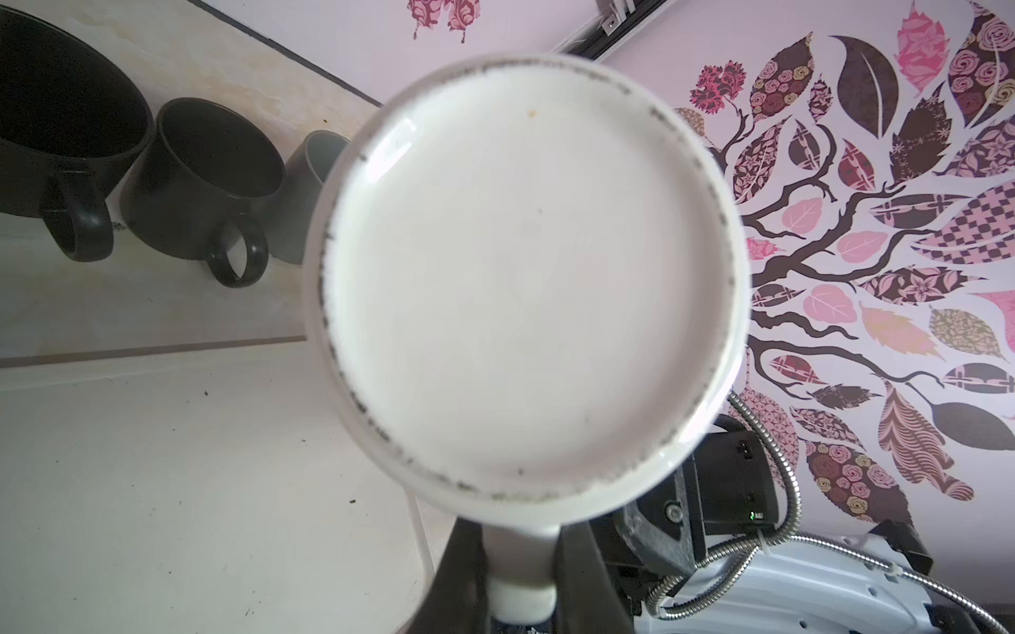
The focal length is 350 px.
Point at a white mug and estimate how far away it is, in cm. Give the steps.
Pixel: (526, 273)
Edges: (382, 108), (671, 472)
Span in pixels = sqrt((671 - 382)^2 + (472 - 108)^2) = 465 px
Actual span: about 7.7 cm
Depth = focal length * actual span / span in pixels = 350 * 7.7 / 465 = 5.8 cm
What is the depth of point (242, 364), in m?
0.304
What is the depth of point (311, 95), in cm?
50.2
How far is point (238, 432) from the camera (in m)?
0.284
